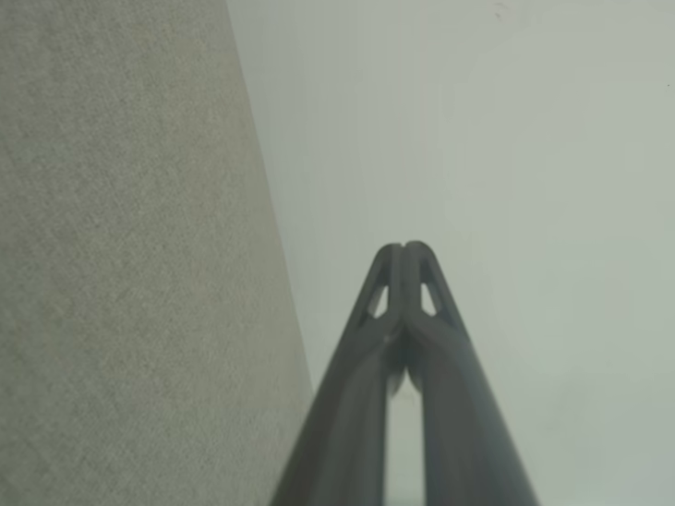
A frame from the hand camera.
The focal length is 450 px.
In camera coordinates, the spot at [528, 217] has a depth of 639mm.
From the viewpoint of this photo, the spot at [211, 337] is 306mm away.
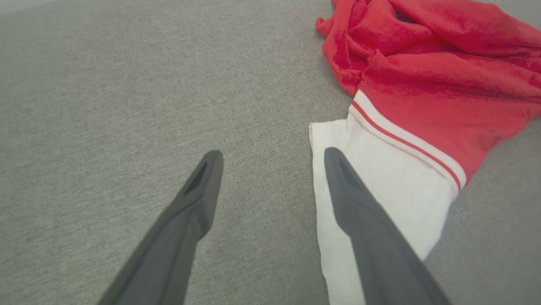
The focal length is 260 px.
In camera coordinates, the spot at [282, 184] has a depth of 189mm.
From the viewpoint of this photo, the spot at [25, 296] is 159mm away.
